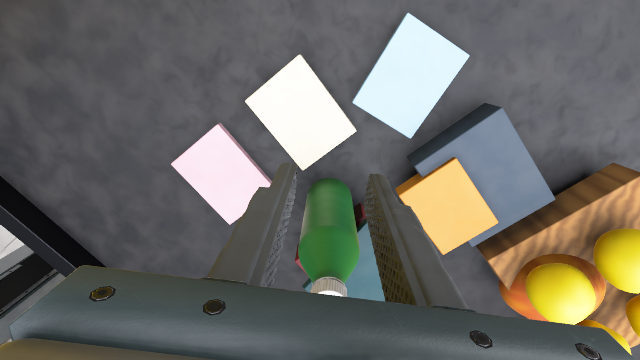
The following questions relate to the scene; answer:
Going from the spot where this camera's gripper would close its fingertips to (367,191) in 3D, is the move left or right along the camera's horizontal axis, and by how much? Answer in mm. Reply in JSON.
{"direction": "right", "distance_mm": 22}

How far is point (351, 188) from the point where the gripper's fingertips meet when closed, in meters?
0.30

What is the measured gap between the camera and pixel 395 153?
1.571ft

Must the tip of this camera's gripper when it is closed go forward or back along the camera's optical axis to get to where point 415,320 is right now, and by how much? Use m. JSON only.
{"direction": "back", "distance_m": 0.135}

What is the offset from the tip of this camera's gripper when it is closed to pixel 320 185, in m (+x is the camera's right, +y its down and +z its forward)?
(-0.007, 0.004, 0.259)

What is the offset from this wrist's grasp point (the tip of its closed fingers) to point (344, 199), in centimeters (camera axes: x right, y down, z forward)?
(2.6, 2.3, 22.2)

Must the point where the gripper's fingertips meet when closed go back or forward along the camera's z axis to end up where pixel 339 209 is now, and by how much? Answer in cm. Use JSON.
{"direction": "forward", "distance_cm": 18.3}

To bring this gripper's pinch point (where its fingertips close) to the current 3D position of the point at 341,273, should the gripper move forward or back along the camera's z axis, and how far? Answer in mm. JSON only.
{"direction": "forward", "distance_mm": 103}

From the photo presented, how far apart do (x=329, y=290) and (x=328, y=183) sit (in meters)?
0.21

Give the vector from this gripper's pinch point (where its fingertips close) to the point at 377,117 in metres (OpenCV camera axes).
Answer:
(0.073, -0.091, 0.239)

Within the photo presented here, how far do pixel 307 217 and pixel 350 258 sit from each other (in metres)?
0.09

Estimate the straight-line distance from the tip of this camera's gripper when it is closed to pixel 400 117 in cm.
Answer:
27.6

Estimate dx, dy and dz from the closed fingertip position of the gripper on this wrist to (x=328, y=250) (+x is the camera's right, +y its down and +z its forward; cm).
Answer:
(0.1, 6.8, 11.6)

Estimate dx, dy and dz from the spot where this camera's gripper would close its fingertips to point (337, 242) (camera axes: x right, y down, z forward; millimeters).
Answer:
(11, 61, 125)

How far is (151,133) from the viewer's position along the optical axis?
479 mm

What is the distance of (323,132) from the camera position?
0.46 m

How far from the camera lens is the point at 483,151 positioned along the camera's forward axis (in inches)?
16.61

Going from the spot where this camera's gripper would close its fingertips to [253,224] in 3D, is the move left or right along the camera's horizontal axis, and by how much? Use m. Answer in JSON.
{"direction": "left", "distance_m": 0.033}

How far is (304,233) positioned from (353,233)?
5.5cm

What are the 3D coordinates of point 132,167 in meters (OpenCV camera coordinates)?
(-0.293, -0.020, 0.499)
